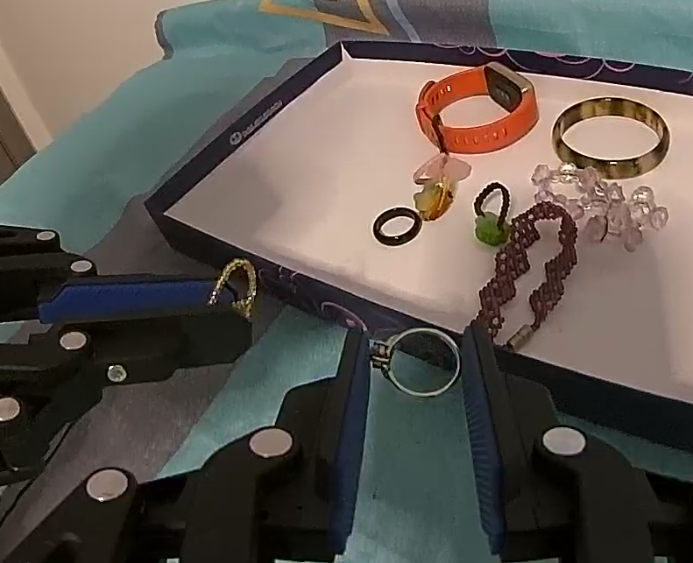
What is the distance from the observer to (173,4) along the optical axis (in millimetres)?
584

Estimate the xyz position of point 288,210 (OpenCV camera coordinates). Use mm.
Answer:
(-32, -38, 289)

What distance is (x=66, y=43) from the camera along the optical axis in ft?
2.811

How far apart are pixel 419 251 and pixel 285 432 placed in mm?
163

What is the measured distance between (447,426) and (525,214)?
101 mm

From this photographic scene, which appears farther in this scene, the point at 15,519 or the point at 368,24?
the point at 368,24

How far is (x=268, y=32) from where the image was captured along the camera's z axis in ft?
1.593

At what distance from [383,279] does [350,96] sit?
0.565 ft

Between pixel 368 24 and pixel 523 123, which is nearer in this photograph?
pixel 523 123

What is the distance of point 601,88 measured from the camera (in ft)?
0.846

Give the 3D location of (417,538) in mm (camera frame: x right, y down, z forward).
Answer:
(20, 84, 159)

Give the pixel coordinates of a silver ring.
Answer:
(423,362)

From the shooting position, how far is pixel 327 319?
227mm

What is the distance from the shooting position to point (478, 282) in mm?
218

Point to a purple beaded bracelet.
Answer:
(522, 269)

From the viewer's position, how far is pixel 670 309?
7.00 inches

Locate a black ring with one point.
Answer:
(397, 224)

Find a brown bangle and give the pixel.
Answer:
[611, 138]

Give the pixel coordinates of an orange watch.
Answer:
[480, 112]

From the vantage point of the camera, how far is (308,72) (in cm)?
34.7

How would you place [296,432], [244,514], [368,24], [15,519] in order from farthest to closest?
[368,24] → [15,519] → [296,432] → [244,514]

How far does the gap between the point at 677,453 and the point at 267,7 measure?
1.613 feet
